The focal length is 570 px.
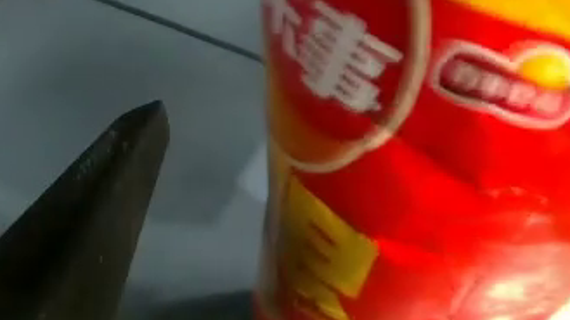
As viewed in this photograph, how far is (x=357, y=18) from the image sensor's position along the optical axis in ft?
0.183

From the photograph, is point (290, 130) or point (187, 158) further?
point (187, 158)

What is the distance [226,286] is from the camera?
0.696ft

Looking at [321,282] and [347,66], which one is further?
[321,282]

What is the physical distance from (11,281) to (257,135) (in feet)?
0.601

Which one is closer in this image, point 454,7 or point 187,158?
point 454,7

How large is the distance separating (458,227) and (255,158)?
0.189 metres

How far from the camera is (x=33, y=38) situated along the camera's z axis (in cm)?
29.1

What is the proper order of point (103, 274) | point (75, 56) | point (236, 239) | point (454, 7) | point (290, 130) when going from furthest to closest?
point (75, 56)
point (236, 239)
point (103, 274)
point (290, 130)
point (454, 7)

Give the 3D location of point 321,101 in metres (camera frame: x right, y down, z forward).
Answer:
(0.004, -0.007, 0.067)

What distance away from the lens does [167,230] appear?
226 millimetres

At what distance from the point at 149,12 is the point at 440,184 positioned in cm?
27.6

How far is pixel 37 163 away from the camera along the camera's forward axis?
245mm

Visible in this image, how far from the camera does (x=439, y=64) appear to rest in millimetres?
53

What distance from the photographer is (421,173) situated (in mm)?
62

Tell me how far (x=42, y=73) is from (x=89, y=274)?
8.31 inches

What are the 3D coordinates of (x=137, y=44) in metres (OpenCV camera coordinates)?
(-0.073, -0.059, 0.295)

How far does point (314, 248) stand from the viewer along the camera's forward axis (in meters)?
0.085

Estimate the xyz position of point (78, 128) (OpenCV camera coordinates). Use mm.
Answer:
(-89, -14, 257)

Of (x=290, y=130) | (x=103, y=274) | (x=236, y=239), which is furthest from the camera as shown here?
(x=236, y=239)

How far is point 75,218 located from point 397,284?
0.166ft

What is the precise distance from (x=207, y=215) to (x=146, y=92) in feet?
0.255

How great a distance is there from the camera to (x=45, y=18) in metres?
0.300
